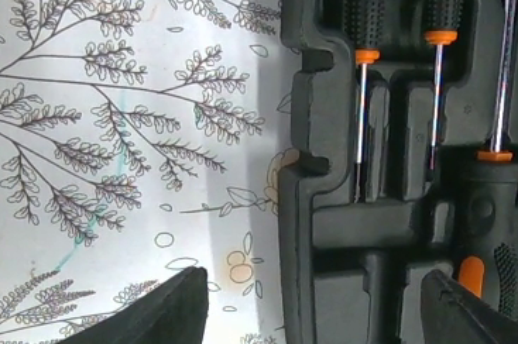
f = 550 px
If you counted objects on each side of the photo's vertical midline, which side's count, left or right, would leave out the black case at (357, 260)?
left
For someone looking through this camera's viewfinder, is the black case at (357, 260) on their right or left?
right
